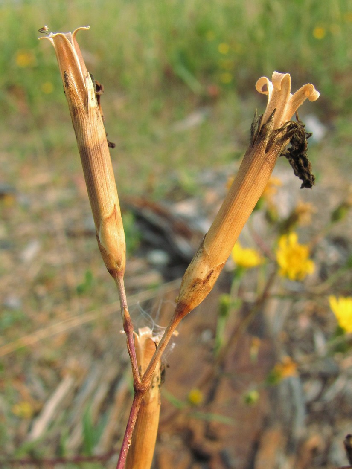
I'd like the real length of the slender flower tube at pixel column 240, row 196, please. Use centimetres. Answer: 2.5
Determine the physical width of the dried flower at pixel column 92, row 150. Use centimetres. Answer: 0.2
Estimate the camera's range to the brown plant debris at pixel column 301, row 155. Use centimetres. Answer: 4.5
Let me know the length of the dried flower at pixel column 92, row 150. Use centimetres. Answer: 1.9
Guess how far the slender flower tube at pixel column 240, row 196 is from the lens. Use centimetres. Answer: 4.1
